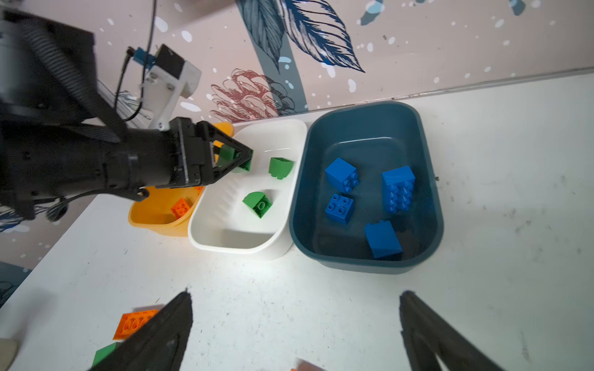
Question: Suppose I rotate this shot 90° clockwise to make it portrait. Will the long orange lego at [133, 321] sit lower or higher in the frame than the blue lego at [380, 233]?
Answer: Higher

Question: As seen from the camera, a string stretched from the gripper to the blue lego at [380, 233] would run in which direction, right or left?
Answer: Right

Question: Would pulling the long orange lego at [133, 321] to the left bring it closer to the centre of the photo?
Answer: No

Question: When adding a border on one side to centre the yellow-orange container at [151, 215], which side is left without a border, right or left?
Answer: Right

